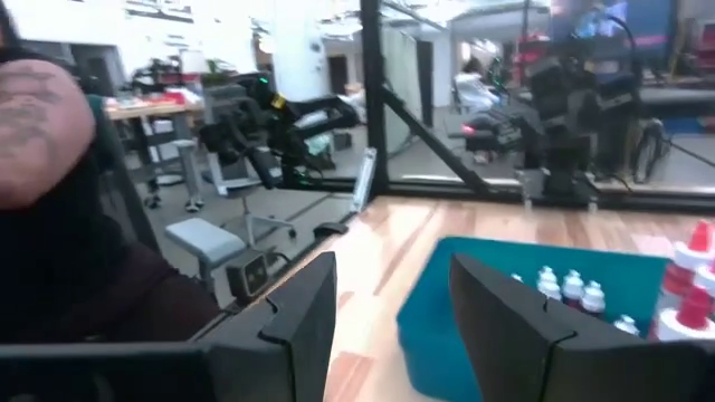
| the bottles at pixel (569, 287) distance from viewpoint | 0.37m |
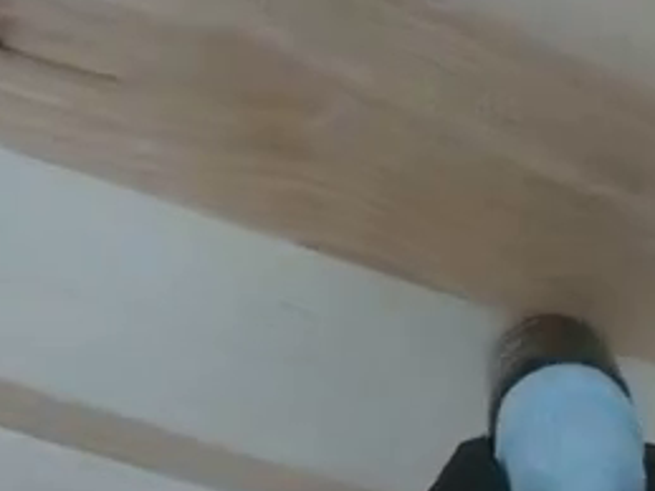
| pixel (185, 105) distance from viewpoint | 0.12m |
